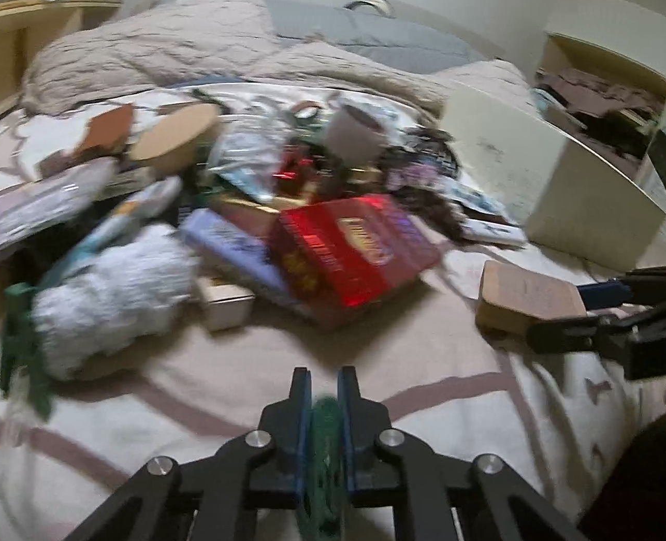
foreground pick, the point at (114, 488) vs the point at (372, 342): The point at (114, 488)
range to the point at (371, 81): 537 mm
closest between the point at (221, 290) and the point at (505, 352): The point at (221, 290)
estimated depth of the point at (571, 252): 292 mm
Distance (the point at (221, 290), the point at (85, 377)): 74 mm
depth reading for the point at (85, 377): 98 mm
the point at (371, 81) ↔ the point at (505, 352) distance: 561 mm
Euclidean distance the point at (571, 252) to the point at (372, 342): 301 mm
